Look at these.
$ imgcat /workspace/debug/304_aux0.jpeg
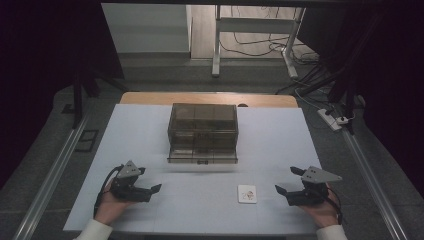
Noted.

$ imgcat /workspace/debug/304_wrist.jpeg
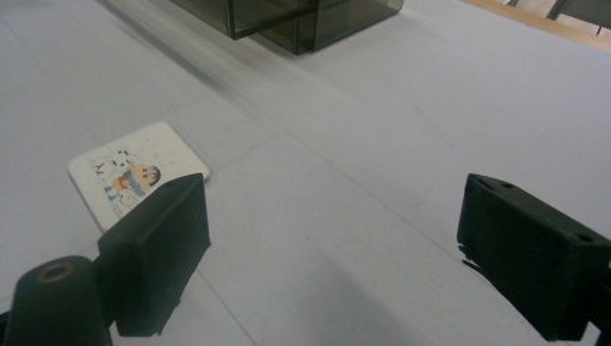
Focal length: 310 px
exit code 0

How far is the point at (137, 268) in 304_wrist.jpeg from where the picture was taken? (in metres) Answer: 0.064 m
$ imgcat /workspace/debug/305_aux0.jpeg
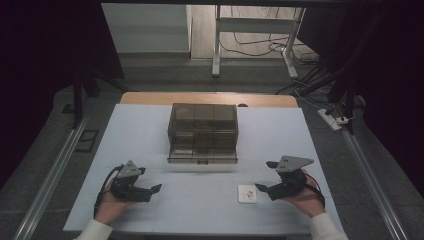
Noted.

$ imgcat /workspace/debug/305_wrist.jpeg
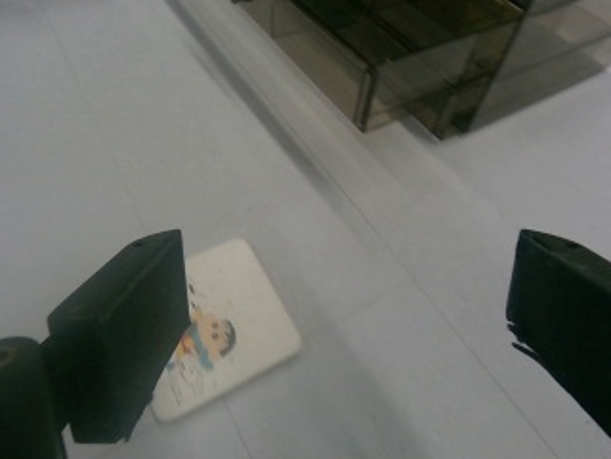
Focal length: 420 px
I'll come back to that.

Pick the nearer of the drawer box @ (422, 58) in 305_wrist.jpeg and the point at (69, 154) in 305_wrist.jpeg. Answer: The drawer box @ (422, 58) in 305_wrist.jpeg
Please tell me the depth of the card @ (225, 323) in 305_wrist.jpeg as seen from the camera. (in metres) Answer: 0.165 m
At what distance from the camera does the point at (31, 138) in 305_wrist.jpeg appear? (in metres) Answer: 0.218 m
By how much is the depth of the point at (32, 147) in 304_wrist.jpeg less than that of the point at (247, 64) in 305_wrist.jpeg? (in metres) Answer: 0.076 m
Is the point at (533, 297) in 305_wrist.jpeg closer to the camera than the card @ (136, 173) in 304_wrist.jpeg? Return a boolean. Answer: True
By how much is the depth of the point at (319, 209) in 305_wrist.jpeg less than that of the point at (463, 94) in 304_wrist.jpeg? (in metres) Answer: 0.043 m
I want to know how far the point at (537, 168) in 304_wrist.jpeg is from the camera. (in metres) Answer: 0.201 m
